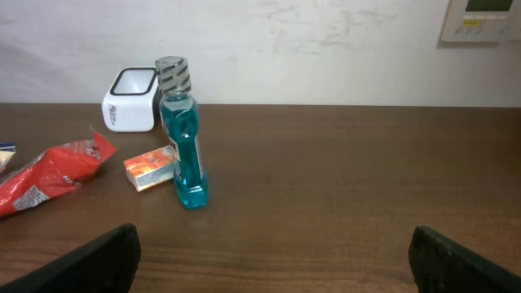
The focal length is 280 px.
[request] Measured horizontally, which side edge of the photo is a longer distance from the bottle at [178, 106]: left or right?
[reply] right
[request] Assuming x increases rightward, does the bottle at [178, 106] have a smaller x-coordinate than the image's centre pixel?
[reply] yes
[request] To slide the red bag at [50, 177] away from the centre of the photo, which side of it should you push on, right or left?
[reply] right
